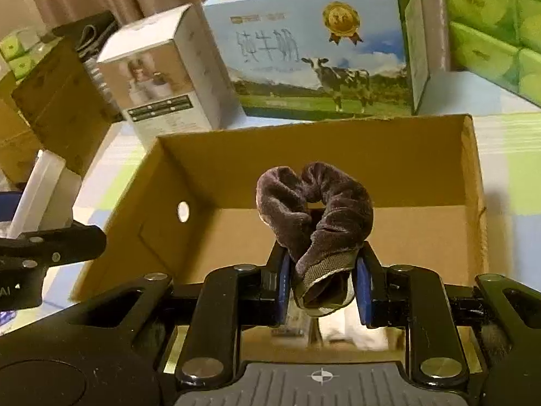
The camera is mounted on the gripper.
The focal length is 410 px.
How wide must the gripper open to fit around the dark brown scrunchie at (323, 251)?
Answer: 3.1cm
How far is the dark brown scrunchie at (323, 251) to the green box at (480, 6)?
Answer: 48.9cm
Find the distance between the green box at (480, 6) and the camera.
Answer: 49.4cm
